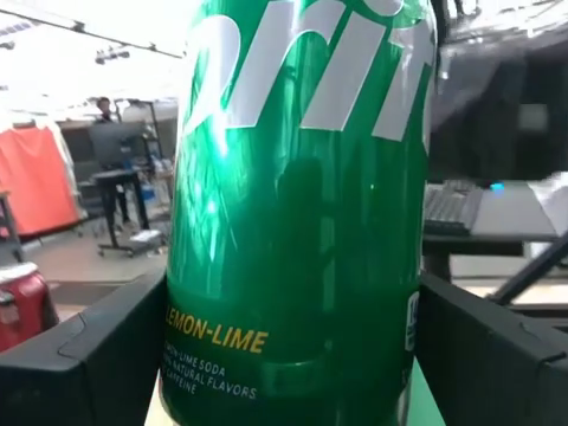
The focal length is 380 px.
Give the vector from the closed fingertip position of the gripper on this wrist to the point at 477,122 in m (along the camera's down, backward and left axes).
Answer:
(-0.061, -0.071, -0.087)

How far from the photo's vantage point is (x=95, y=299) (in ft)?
9.797

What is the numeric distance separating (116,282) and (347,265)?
3.630 meters

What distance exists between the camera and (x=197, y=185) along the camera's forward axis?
0.082m

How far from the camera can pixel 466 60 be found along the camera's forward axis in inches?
7.29

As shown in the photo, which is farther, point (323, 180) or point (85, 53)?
point (85, 53)

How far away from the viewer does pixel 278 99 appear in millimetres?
76

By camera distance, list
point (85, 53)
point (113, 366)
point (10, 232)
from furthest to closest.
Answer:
point (85, 53)
point (10, 232)
point (113, 366)

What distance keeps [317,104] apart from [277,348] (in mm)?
49

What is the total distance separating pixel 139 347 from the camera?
0.253ft

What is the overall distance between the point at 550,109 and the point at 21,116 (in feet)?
16.834

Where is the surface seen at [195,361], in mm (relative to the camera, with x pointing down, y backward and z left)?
(32, -80, 19)

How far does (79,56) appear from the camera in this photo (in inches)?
167.45

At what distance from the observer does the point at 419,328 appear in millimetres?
95

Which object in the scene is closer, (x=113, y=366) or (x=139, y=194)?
(x=113, y=366)

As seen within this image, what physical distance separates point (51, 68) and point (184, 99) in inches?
201.61

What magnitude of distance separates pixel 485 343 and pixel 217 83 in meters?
0.073

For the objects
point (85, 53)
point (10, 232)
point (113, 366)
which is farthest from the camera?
point (85, 53)

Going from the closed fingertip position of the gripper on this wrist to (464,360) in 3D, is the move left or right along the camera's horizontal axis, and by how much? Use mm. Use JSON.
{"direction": "right", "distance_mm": 36}

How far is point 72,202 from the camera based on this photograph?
4.601 metres

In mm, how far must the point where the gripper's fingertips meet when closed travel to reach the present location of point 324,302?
34

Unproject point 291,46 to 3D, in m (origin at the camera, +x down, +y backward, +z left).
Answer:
(-0.033, -0.075, -0.001)

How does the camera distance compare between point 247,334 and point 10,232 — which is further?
point 10,232

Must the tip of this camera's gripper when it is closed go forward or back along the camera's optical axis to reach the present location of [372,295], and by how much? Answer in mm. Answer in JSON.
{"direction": "back", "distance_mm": 30}

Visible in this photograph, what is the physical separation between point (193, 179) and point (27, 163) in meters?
5.260

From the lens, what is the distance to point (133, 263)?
3.742 meters

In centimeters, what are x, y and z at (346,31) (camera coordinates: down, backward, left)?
(-3.5, -7.6, -1.2)
